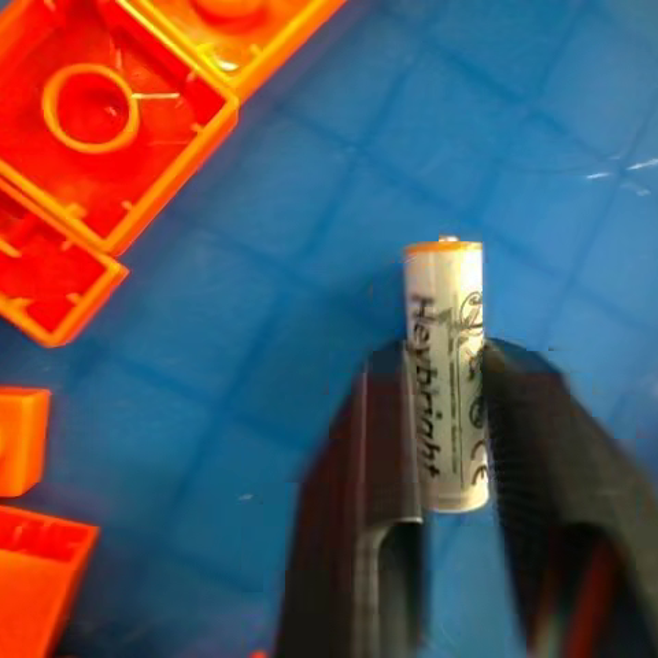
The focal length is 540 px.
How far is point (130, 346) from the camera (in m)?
0.100
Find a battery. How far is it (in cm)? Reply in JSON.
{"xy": [448, 373], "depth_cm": 9.3}
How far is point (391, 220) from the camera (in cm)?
11.2
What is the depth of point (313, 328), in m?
0.109
